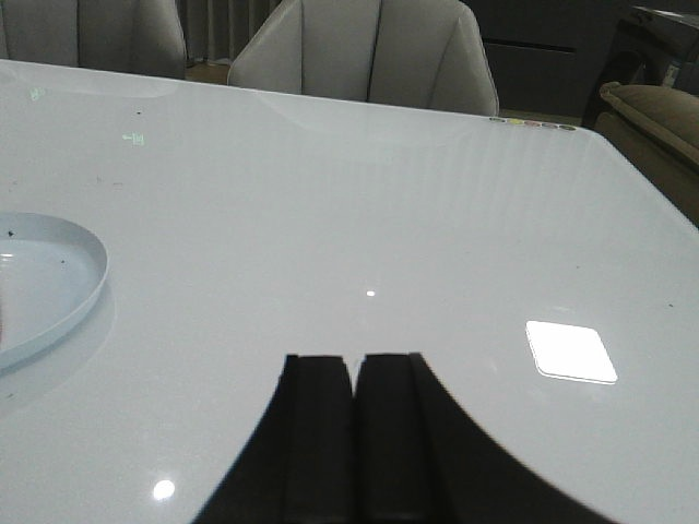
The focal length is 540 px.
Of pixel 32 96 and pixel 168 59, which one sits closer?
pixel 32 96

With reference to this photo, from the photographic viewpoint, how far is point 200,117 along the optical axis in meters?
0.728

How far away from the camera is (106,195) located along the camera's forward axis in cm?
51.3

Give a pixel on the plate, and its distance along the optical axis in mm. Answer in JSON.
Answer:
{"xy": [66, 288], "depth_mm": 387}

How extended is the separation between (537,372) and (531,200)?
293mm

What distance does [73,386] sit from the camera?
31.3cm

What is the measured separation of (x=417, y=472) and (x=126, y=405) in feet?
0.877

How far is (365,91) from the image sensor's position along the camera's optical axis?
1.026 m

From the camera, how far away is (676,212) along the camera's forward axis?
2.038 feet

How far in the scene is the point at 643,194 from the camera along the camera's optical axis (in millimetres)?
657

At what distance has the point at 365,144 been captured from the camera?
705 mm

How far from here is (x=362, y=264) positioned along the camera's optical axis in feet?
1.495

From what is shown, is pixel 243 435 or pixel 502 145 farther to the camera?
pixel 502 145

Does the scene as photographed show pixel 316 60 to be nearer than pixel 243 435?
No

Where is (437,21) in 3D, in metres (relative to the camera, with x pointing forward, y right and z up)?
(0.960, 0.162, 0.404)

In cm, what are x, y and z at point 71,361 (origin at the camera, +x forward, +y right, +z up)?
(32.9, -16.7, -6.8)

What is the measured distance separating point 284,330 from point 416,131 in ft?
1.583

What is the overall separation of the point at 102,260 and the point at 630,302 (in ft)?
1.384
